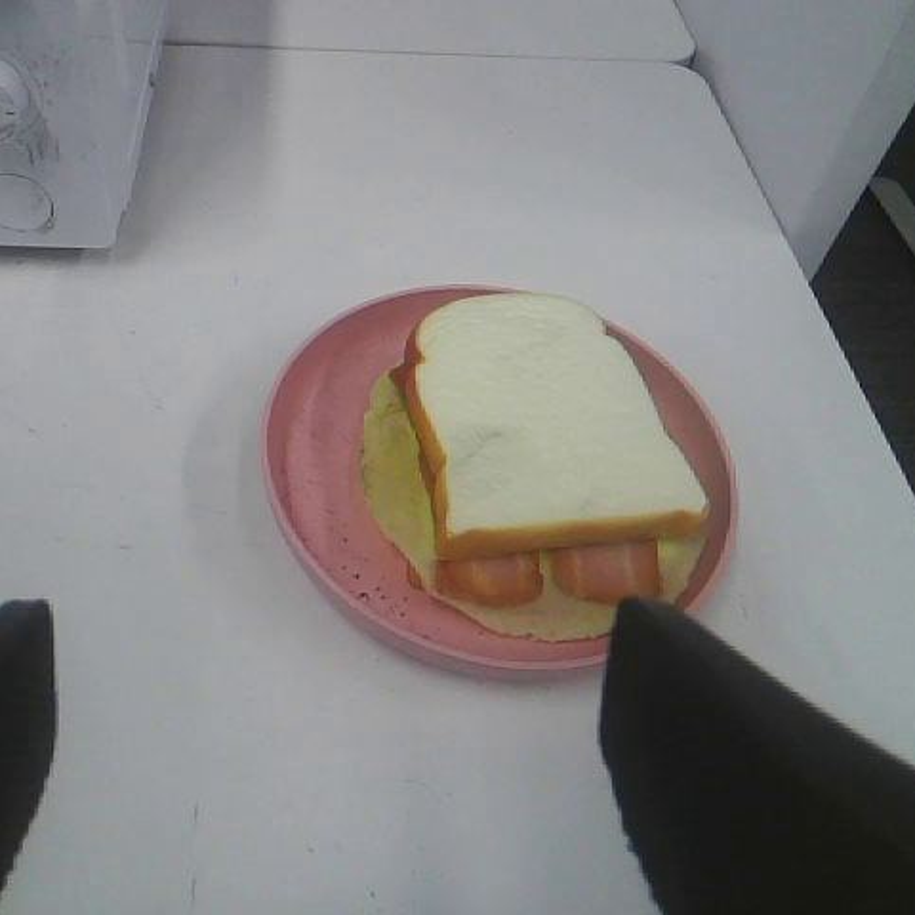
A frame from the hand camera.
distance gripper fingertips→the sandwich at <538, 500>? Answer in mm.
about 267 millimetres
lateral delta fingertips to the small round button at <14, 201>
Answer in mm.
left: 155 millimetres
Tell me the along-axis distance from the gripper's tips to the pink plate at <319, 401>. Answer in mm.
about 328 millimetres
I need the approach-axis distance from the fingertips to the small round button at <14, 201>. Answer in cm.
about 39.9 centimetres
